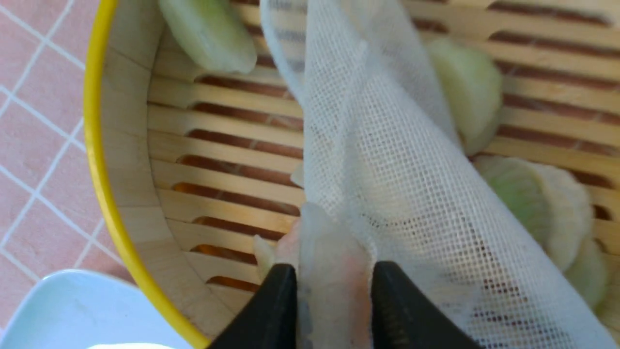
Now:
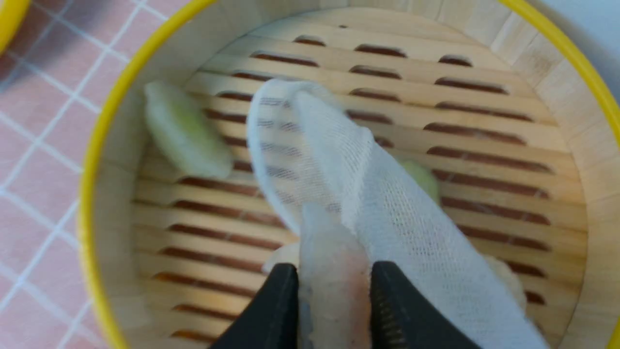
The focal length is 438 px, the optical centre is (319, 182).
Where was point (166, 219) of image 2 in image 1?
[185, 123]
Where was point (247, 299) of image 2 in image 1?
[275, 211]
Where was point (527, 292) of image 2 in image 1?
[594, 205]
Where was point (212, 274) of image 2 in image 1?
[237, 184]
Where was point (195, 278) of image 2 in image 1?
[218, 190]
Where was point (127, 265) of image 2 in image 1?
[144, 172]
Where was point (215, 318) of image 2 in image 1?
[239, 233]
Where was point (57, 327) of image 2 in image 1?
[77, 241]
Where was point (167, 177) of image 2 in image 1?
[185, 75]
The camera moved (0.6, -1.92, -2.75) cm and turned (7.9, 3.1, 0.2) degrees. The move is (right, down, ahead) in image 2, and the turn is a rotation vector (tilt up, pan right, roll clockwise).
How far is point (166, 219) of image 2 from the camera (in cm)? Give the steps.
Match in image 1: (185, 123)
Lens distortion: small
Corrected for the turn = (185, 123) rotated by (-7.9, -3.1, -0.2) degrees = (160, 184)
Parallax in y = 184 − 219 = -35 px
Pixels from centre = 184 − 182 = 2 px
Depth = (focal length × move down − pixels from centre × move ahead) ÷ parallax = (438 × (-1.92) − 2 × (-2.75)) ÷ (-35) = (-840.96 − (-5.5)) ÷ (-35) = -835.46 ÷ (-35) = 23.9 cm
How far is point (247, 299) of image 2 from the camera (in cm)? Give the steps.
Match in image 1: (275, 211)
Lens distortion: small
Corrected for the turn = (275, 211) rotated by (-7.9, -3.1, -0.2) degrees = (250, 273)
Parallax in y = 273 − 299 = -26 px
Pixels from centre = 273 − 182 = 91 px
Depth = (focal length × move down − pixels from centre × move ahead) ÷ parallax = (438 × (-1.92) − 91 × (-2.75)) ÷ (-26) = (-840.96 − (-250.25)) ÷ (-26) = -590.71 ÷ (-26) = 22.7 cm
